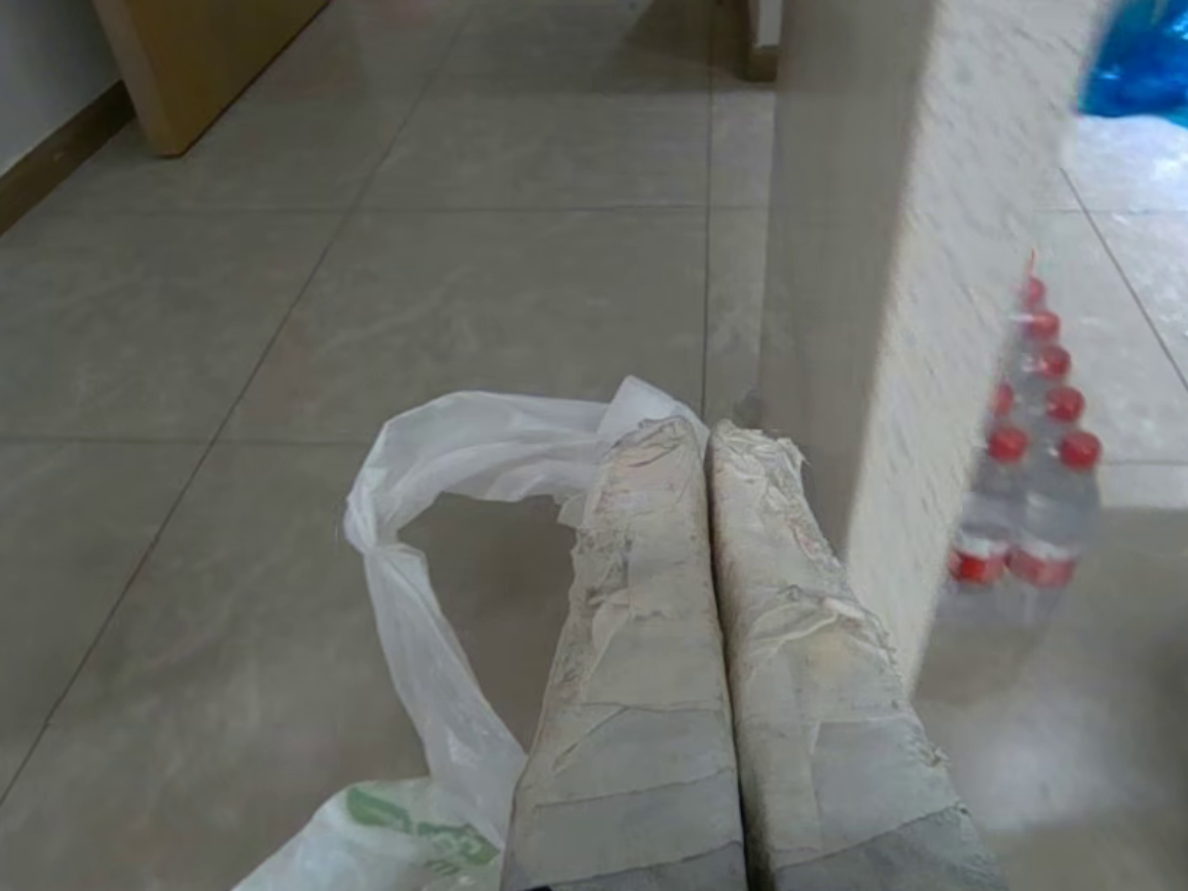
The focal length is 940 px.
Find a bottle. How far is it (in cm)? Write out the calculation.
Position in the image: (1061, 472)
Opposite edges: (1020, 521), (1088, 534)
Apparent span = sqrt((1088 - 1020)^2 + (534 - 521)^2) = 69 px
Physical span ≈ 6.1 cm
Distance = focal length * physical span / apparent span = 940 * 6.1 / 69 = 83.1 cm
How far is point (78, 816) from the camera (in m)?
0.810
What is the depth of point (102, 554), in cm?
103.8
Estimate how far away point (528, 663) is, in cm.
90.5
